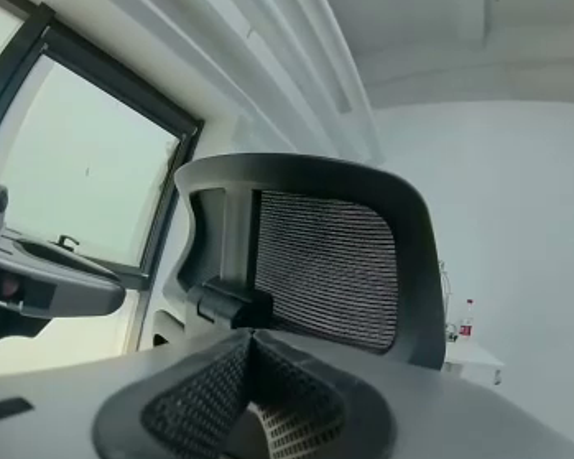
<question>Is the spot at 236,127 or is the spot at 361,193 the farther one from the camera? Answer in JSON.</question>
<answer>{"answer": "spot at 236,127"}</answer>
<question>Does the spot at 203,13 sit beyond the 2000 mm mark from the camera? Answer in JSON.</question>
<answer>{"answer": false}</answer>
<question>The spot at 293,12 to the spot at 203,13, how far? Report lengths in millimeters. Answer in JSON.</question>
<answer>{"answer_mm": 394}</answer>
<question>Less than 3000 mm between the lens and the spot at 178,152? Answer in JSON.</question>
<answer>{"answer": true}</answer>
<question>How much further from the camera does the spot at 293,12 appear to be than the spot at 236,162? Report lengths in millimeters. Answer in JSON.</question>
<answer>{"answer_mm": 619}</answer>
